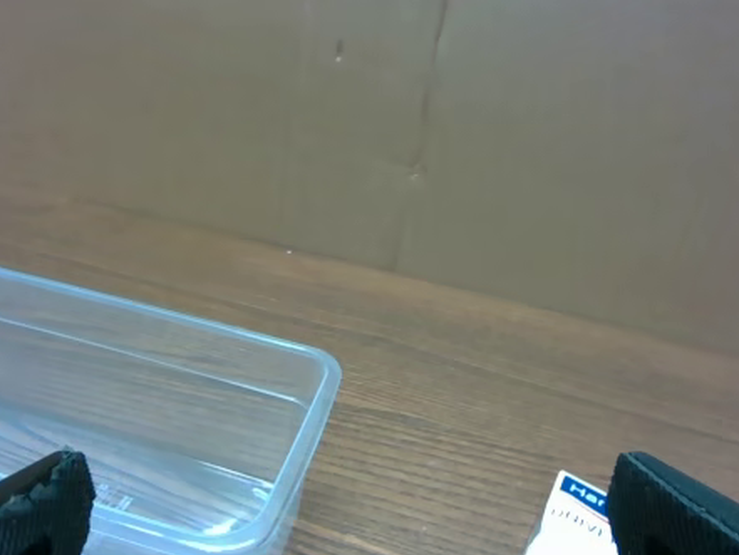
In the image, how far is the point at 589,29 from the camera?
51.5cm

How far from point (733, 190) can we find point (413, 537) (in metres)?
0.46

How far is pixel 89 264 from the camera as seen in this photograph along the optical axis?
0.55 meters

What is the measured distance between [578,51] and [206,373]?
0.45 m

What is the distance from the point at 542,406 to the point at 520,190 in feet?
0.78

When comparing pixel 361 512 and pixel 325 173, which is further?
pixel 325 173

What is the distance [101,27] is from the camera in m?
0.61

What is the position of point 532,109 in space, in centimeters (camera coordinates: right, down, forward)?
(16.2, -16.7, 55.1)

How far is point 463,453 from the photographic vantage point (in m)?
0.39

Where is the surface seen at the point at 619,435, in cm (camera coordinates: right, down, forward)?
(19.5, 12.4, 43.3)

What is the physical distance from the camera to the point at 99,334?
0.32 metres

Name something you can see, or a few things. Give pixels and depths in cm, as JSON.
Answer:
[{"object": "white box", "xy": [580, 537], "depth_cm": 28.0}]

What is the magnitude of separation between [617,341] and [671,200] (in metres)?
0.15

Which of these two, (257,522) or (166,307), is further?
(166,307)

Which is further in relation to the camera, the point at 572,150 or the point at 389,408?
the point at 572,150

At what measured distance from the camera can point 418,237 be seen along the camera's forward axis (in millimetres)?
628

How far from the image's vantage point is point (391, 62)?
56.3 centimetres

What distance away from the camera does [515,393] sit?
18.24 inches
